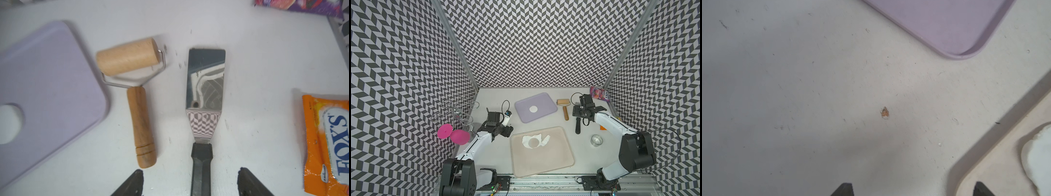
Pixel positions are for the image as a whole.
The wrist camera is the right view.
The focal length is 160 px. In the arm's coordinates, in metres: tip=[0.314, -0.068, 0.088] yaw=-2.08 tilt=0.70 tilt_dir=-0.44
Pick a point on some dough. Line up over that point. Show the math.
Dough: pixel (1049, 165)
Where the gripper would land: (898, 158)
Offset right in the image ≈ 0.142 m
Offset up in the image ≈ -0.003 m
Image right, in the arm's axes = (cos(yaw), sin(yaw)) = (cos(-2.08), sin(-2.08)) = (-0.487, -0.873)
Image up, in the arm's axes = (-sin(yaw), cos(yaw)) = (0.873, -0.487)
Move = offset right · image right + offset up · image up = 0.142 · (-0.487, -0.873) + (-0.003) · (0.873, -0.487) = (-0.072, -0.123) m
New position = tip + move = (0.314, -0.068) + (-0.072, -0.123) = (0.242, -0.191) m
Length of the move = √((-0.072)² + (-0.123)²) = 0.143 m
Lined up already (within 0.02 m)? 0.143 ≥ 0.02, so no
